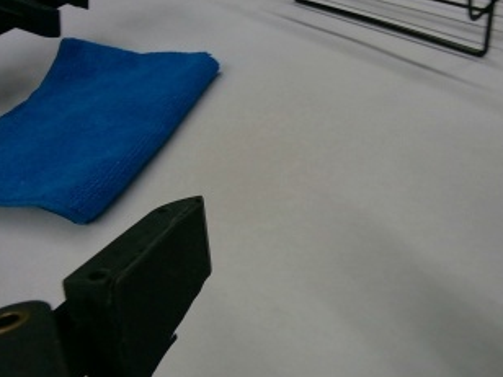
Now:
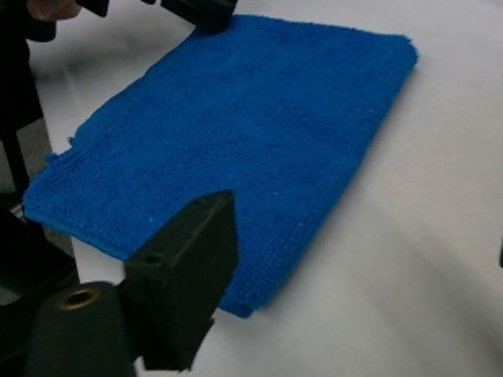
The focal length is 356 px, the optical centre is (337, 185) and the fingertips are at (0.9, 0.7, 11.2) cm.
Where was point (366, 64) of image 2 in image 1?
[178, 71]
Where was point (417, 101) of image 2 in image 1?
[218, 92]
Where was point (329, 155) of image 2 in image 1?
[148, 127]
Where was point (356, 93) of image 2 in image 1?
[167, 88]
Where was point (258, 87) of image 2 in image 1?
[109, 95]
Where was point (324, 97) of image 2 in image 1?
[148, 93]
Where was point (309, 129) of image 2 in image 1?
[138, 115]
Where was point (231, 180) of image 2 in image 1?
[82, 151]
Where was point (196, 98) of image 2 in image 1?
[66, 109]
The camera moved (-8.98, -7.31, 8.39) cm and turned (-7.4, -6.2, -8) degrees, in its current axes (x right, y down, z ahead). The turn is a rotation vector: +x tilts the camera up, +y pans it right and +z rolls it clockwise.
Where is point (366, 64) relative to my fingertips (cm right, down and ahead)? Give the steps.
Same point in image 1: (178, 71)
Lens distortion: small
With the camera's turn undone = (178, 71) rotated by (7.4, 6.2, 8) degrees = (235, 5)
Disparity in x = 235 − 366 = -131 px
Pixels from centre = 235 − 337 = -102 px
Depth = (focal length × move right − pixels from centre × move ahead) / disparity = (356 × (-8.98) − (-102) × 8.39) / (-131) = (-3196.88 − (-855.78)) / (-131) = -2341.1 / (-131) = 17.9 cm
Right of the camera = (x − centre x) × depth / focal length = (366 − 337) × 17.9 / 356 = 1.5 cm
Down from the camera = (y − centre y) × depth / focal length = (64 − 185) × 17.9 / 356 = -6.1 cm
Offset = (right, down, depth) − fingertips = (1.5, -6.1, 17.9) − (0.9, 0.7, 11.2) = (0.6, -6.8, 6.7) cm
Between the fingers? no
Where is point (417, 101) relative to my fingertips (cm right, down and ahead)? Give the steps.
Same point in image 1: (218, 92)
Lens distortion: small
With the camera's turn undone = (218, 92) rotated by (7.4, 6.2, 8) degrees = (272, 31)
Disparity in x = 272 − 417 = -145 px
Pixels from centre = 272 − 337 = -65 px
Depth = (focal length × move right − pixels from centre × move ahead) / disparity = (356 × (-8.98) − (-65) × 8.39) / (-145) = (-3196.88 − (-545.35)) / (-145) = -2651.53 / (-145) = 18.3 cm
Right of the camera = (x − centre x) × depth / focal length = (417 − 337) × 18.3 / 356 = 4.1 cm
Down from the camera = (y − centre y) × depth / focal length = (101 − 185) × 18.3 / 356 = -4.3 cm
Offset = (right, down, depth) − fingertips = (4.1, -4.3, 18.3) − (0.9, 0.7, 11.2) = (3.2, -5.0, 7.1) cm
Between the fingers? no
